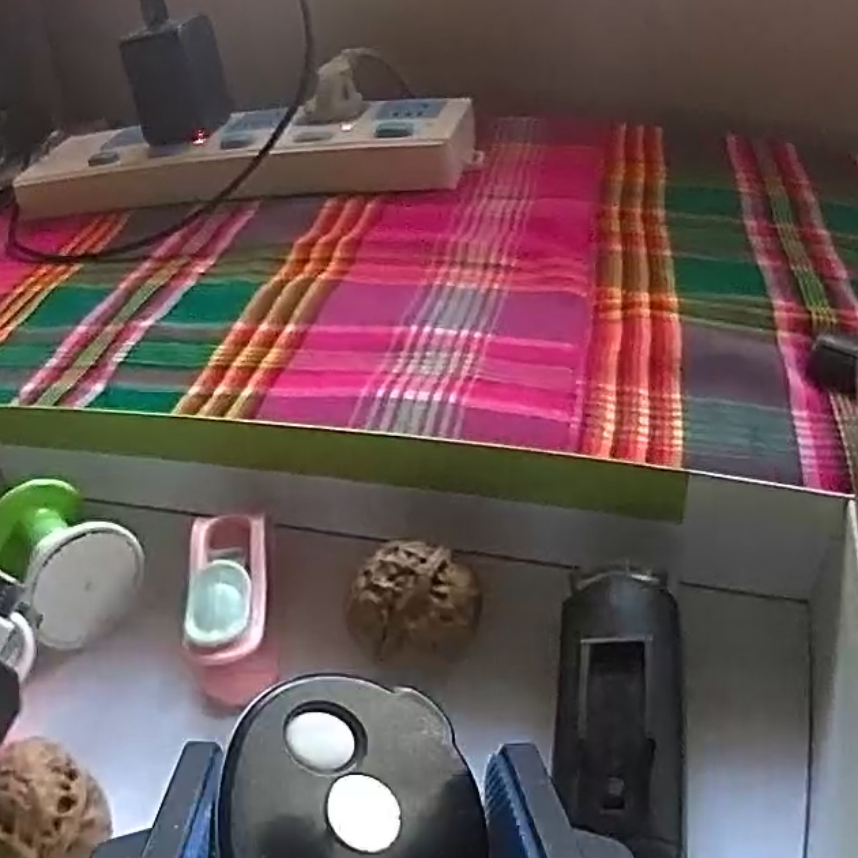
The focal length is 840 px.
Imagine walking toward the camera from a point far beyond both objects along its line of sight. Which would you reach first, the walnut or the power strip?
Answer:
the power strip
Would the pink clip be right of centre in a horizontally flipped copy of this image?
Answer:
yes
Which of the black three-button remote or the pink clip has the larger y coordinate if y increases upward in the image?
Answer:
the pink clip
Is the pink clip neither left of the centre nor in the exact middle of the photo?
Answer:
no
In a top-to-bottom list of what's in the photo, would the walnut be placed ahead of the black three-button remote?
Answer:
yes
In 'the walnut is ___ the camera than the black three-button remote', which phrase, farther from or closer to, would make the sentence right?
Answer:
farther from
